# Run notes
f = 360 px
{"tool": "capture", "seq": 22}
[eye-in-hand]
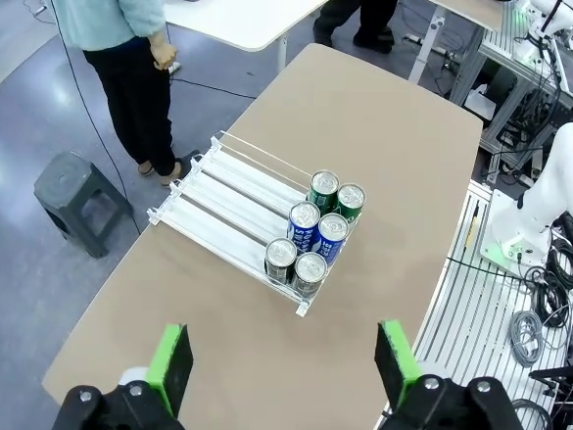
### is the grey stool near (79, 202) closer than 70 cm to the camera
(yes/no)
no

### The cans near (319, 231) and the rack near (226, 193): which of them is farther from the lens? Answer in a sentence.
Between the rack near (226, 193) and the cans near (319, 231), the one that lies farther from the camera is the rack.

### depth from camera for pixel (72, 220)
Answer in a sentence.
The range from the camera to pixel (72, 220) is 131.6 cm.

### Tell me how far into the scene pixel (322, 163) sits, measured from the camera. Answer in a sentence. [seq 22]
Pixel (322, 163) is at a depth of 81.2 cm.

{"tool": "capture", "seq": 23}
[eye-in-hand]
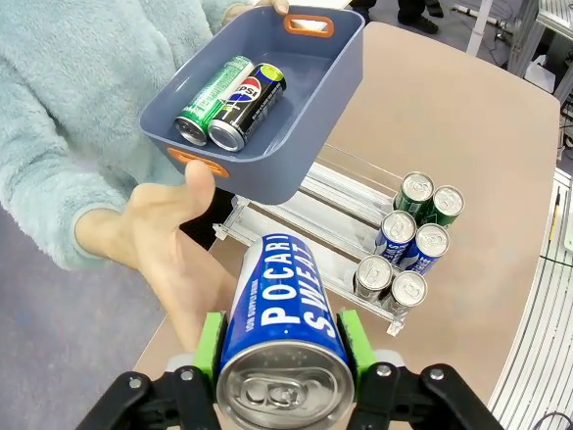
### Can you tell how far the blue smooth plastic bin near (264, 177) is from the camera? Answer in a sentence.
From the lens, the blue smooth plastic bin near (264, 177) is about 36.7 cm away.

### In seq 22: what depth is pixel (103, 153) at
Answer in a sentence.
The distance between the camera and pixel (103, 153) comes out to 189.0 cm.

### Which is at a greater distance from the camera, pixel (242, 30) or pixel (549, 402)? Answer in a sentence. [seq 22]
Looking at pixel (242, 30) and pixel (549, 402), the one further back is pixel (242, 30).

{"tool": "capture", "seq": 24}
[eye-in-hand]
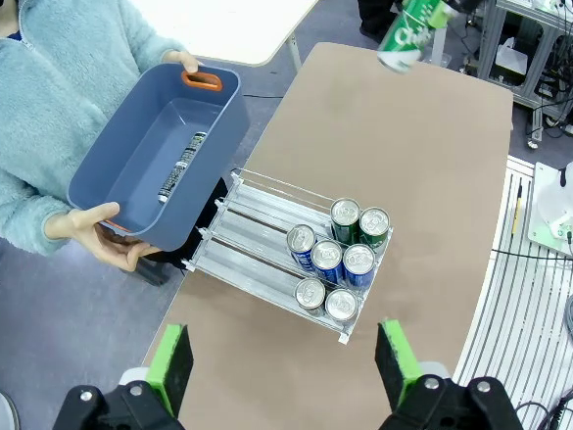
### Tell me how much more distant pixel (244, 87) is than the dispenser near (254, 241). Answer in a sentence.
How much farther pixel (244, 87) is than the dispenser near (254, 241) from the camera: 149.7 cm.

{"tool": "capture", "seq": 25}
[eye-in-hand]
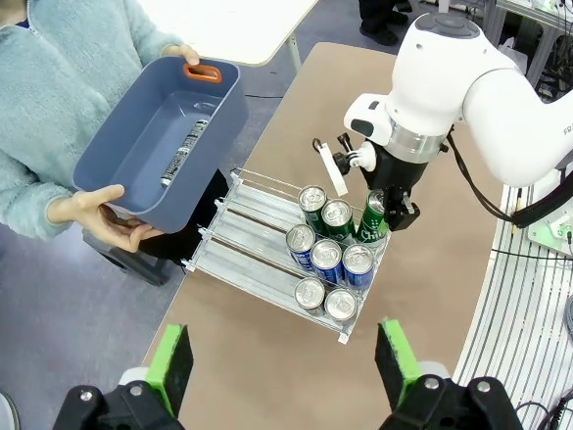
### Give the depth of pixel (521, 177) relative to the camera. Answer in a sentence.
From the look of it, pixel (521, 177) is 30.2 cm from the camera.

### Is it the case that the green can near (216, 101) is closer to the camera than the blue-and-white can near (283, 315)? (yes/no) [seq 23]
no

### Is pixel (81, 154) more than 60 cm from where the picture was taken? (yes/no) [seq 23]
no

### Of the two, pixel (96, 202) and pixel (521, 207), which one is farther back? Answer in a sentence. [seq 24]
Given pixel (96, 202) and pixel (521, 207), the farther one from the lens is pixel (521, 207).

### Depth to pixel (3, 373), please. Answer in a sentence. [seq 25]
Pixel (3, 373) is at a depth of 163.8 cm.

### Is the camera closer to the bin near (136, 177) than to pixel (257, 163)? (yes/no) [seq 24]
yes

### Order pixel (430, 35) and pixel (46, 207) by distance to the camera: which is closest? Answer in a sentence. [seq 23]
Of the two, pixel (430, 35) and pixel (46, 207), the one nearest the camera is pixel (46, 207).

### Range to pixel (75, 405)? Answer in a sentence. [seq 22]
Pixel (75, 405) appears at a camera distance of 7.9 cm.

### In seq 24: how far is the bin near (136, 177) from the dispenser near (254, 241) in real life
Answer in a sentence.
The actual distance between the dispenser near (254, 241) and the bin near (136, 177) is close to 28.3 cm.

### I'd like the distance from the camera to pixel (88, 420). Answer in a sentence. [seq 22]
The picture puts pixel (88, 420) at a depth of 7.7 cm.

